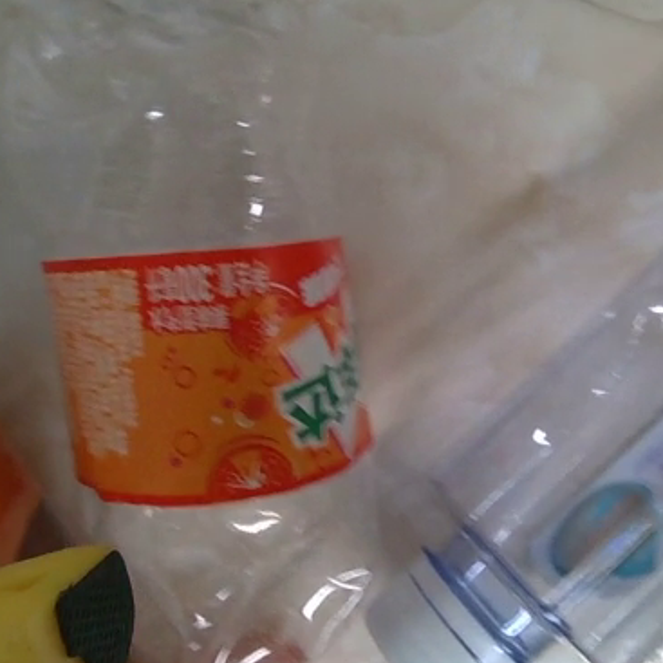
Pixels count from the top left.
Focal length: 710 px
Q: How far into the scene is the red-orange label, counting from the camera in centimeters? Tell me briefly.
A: The camera is separated from the red-orange label by 11.1 centimeters.
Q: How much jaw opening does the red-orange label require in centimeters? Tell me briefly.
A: The true width of the red-orange label is 5.0 centimeters.
